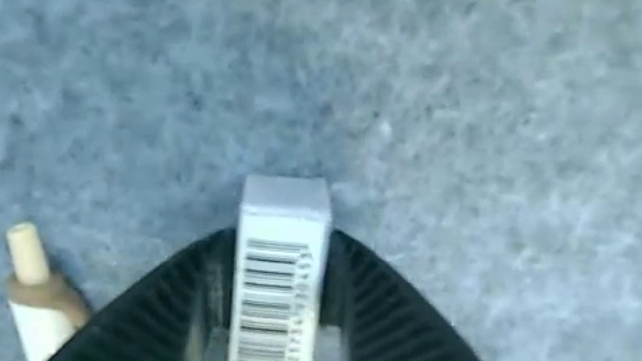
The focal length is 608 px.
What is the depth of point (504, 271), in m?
0.12
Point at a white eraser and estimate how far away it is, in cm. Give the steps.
Position in the image: (281, 295)
Edges: (231, 314), (317, 321)
Apparent size = √((317 - 231)² + (321 - 314)²) = 86 px
Real size ≈ 1.6 cm
Distance = focal length · real size / apparent size = 608 · 1.6 / 86 = 11.3 cm
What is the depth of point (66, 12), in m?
0.11
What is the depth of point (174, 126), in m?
0.12
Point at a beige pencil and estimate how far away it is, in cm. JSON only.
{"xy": [37, 306], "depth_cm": 12.0}
